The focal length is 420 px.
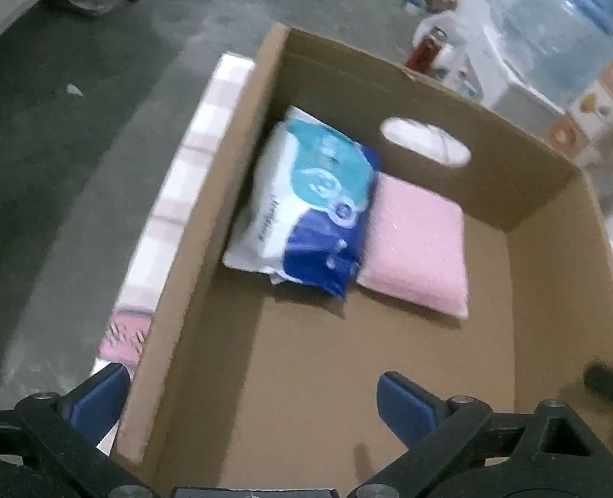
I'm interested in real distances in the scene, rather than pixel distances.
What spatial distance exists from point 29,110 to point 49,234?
339 mm

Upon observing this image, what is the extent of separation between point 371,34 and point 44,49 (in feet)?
3.558

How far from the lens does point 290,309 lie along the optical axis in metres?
0.275

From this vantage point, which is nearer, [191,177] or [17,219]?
[191,177]

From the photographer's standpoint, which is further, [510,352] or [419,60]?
[419,60]

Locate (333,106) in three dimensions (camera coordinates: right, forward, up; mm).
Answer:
(22, 301, 107)

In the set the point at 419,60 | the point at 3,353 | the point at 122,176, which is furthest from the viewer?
the point at 419,60

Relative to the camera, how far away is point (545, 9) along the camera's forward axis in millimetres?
698

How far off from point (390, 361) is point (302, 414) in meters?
0.075

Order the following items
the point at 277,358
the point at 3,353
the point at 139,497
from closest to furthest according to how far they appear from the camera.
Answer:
the point at 139,497
the point at 277,358
the point at 3,353

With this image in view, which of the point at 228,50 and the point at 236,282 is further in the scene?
the point at 228,50

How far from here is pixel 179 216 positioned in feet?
0.942

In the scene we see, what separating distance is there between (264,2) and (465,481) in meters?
1.498

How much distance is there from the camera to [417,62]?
126.6 cm

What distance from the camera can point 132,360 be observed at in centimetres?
22.7

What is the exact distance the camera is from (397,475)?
0.067 m

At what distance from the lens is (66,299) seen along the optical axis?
60.9cm

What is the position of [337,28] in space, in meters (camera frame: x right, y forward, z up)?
(0.128, 1.317, 0.767)

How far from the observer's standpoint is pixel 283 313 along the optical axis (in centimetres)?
27.2

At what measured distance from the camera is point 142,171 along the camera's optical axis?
77.5 cm

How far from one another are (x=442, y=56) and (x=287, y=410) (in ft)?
4.399

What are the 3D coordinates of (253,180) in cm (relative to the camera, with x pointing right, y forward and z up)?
(-3.5, 27.7, 4.6)

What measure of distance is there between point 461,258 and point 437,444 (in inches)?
9.70
